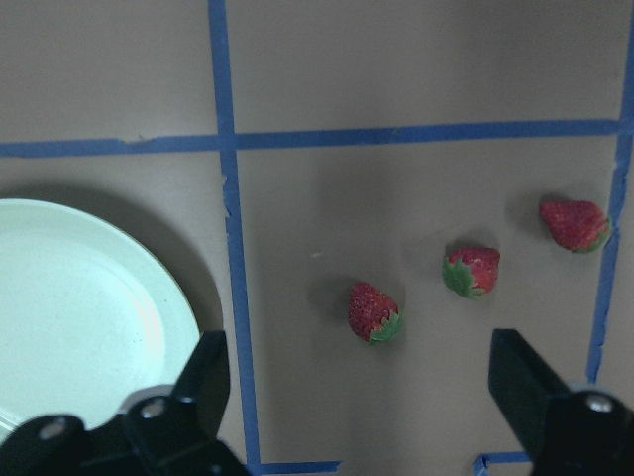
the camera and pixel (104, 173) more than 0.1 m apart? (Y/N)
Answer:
Y
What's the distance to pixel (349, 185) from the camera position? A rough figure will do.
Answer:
0.28 m
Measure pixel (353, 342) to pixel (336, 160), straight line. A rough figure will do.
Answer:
0.12 m
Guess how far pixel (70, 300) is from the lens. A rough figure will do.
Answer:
0.29 m
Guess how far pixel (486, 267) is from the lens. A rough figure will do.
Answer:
0.27 m
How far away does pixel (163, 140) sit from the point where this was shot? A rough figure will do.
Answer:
0.27 m
